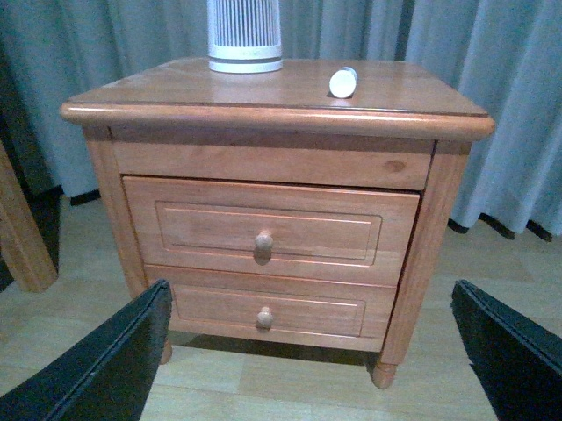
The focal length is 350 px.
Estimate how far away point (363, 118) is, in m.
0.36
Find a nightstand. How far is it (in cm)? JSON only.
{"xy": [273, 109], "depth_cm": 37.3}
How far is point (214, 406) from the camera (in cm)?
59.9
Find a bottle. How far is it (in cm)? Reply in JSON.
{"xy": [342, 81], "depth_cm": 39.4}
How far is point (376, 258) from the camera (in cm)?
46.8
